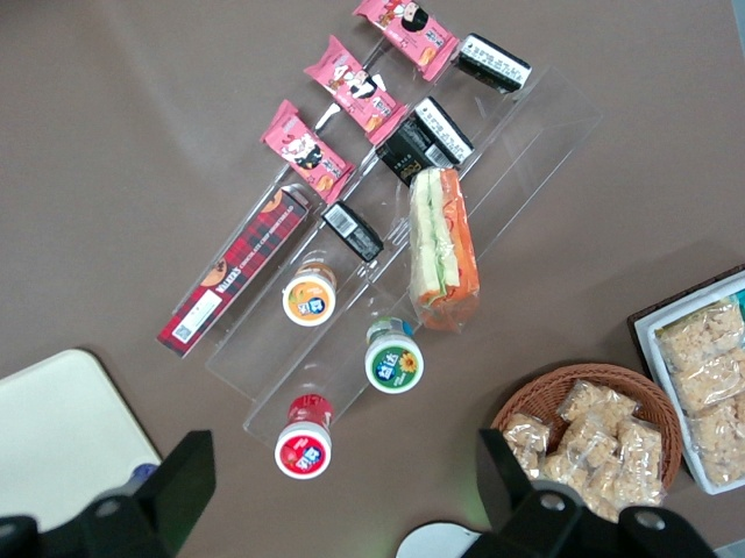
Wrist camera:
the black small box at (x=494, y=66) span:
74 mm.
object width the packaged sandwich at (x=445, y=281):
55 mm.
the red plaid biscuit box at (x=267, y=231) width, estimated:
42 mm.
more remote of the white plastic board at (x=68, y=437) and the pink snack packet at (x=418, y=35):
The white plastic board.
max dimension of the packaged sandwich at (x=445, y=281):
159 mm.
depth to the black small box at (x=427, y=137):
471 mm.
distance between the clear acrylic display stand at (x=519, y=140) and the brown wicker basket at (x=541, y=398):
367 mm.
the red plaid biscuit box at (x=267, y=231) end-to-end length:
236 mm.
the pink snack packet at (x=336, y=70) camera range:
517 mm.
